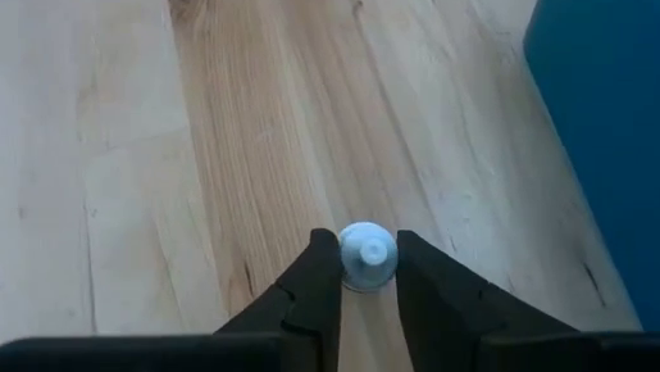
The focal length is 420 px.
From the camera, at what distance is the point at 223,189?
0.152 metres

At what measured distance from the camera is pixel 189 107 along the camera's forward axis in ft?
0.534

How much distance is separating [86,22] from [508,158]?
0.605ft

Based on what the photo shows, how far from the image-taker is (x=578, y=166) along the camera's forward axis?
0.469 feet

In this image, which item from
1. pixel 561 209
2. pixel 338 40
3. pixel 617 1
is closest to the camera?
pixel 617 1

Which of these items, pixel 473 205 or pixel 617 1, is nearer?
pixel 617 1

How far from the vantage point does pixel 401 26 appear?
0.170 metres

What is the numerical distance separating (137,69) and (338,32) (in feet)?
0.278

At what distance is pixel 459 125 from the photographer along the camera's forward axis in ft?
0.510

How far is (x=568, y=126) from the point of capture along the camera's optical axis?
14.2 centimetres

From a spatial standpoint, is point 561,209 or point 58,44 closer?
point 561,209

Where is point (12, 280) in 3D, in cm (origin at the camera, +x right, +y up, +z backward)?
(-11.3, -3.3, -14.6)

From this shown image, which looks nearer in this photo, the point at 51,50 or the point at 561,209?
the point at 561,209

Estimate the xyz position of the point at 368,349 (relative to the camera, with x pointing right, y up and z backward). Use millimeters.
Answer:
(12, -52, -134)

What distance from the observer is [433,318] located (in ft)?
0.251

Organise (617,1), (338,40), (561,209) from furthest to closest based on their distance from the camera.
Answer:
(338,40)
(561,209)
(617,1)

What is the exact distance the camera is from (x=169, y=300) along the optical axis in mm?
141

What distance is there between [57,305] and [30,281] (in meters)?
0.014

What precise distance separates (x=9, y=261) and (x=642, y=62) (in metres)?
0.206

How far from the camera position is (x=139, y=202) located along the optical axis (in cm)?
15.2

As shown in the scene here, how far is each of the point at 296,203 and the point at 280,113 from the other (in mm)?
37

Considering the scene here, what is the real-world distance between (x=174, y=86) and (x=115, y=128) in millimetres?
28

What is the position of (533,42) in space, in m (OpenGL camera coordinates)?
(0.075, 0.053, -0.151)
